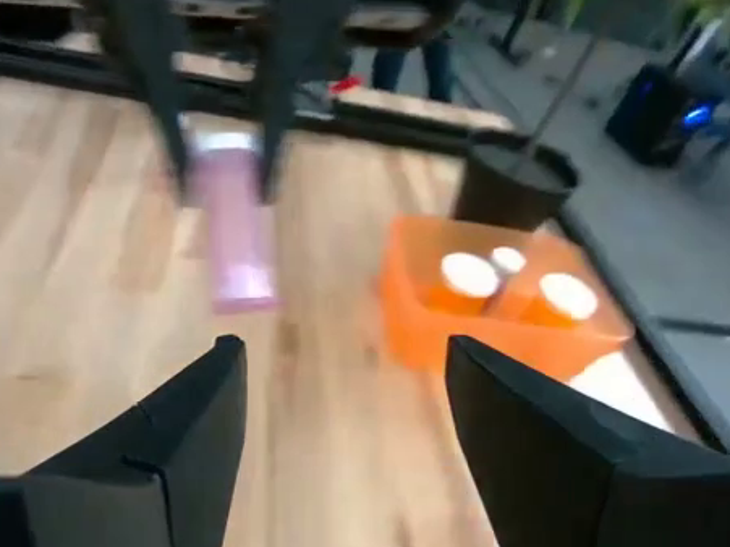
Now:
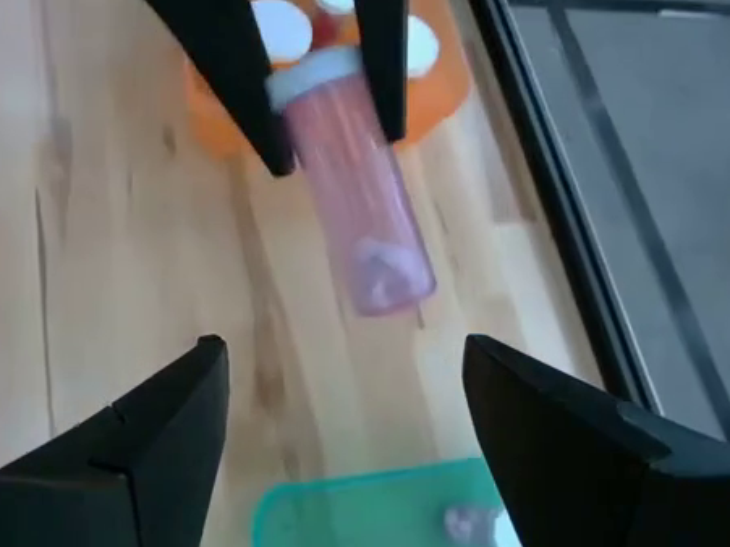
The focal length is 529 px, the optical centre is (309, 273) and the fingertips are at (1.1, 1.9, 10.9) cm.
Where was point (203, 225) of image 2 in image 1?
[399, 418]
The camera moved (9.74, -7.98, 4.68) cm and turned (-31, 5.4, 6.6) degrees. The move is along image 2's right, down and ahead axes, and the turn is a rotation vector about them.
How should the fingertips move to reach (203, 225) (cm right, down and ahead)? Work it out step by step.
Match in image 1: (399, 418)
Lens distortion: small
With the camera's turn undone = (399, 418) rotated by (31, -5.4, -6.6) degrees = (347, 117)
Disparity in x = 347 - 203 = 144 px
Pixels from centre = 347 - 309 = 38 px
Depth = (focal length * move right - pixels from centre * move ahead) / disparity = (529 * 9.74 - 38 * 4.68) / 144 = (5152.46 - 177.84) / 144 = 4974.62 / 144 = 34.5 cm
Right of the camera = (x - centre x) * depth / focal length = (203 - 309) * 34.5 / 529 = -6.9 cm
Down from the camera = (y - centre y) * depth / focal length = (225 - 273) * 34.5 / 529 = -3.1 cm
Offset = (right, down, depth) - fingertips = (-6.9, -3.1, 34.5) - (1.1, 1.9, 10.9) = (-8.0, -5.0, 23.6) cm
If I closed now, would that point be between the fingertips? no
